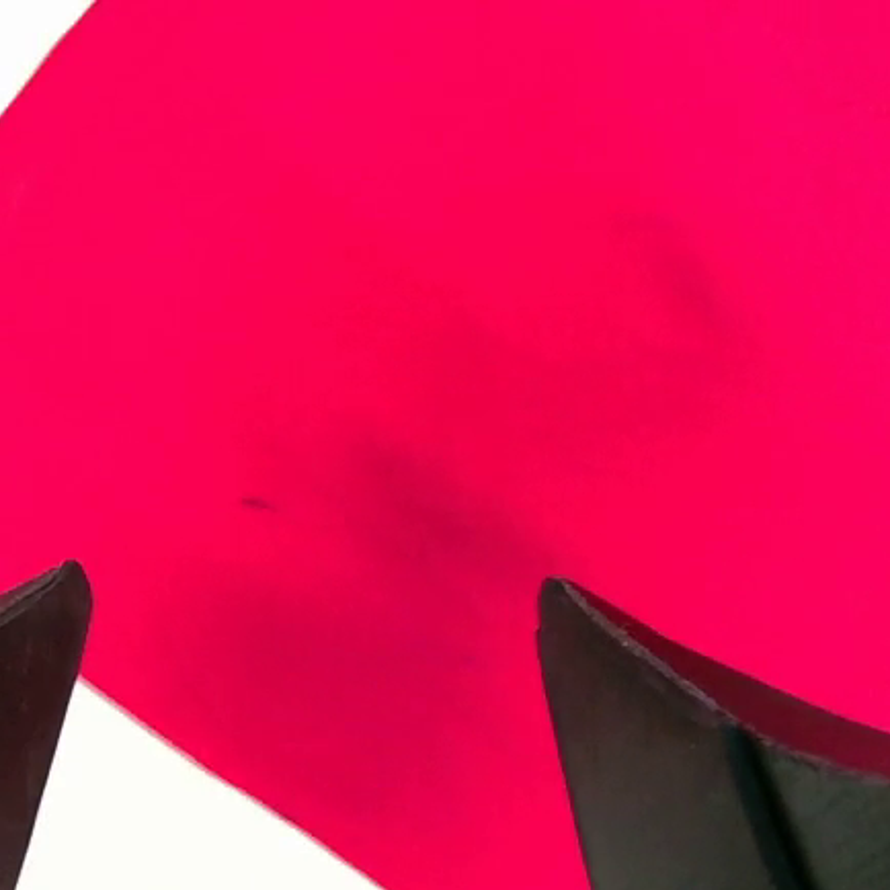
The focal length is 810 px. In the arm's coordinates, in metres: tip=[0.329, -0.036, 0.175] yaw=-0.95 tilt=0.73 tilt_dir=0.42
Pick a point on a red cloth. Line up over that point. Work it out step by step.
Red cloth: at (337, 322)
Spot straight below the gripper: (256, 471)
Error right in the picture ≈ 0.030 m
Error up in the picture ≈ 0.056 m
Picture right, in the arm's axes = (cos(yaw), sin(yaw)) = (cos(-0.95), sin(-0.95)) = (0.582, -0.813)
Picture up, in the arm's axes = (-sin(yaw), cos(yaw)) = (0.813, 0.582)
Move = error right · picture right + error up · picture up = 0.030 · (0.582, -0.813) + 0.056 · (0.813, 0.582) = (0.063, 0.008) m
New position = tip + move = (0.329, -0.036) + (0.063, 0.008) = (0.392, -0.028) m
Distance to move = √(0.063² + 0.008²) = 0.064 m
Lined up before moving (within 0.02 m)? 0.064 ≥ 0.02, so no
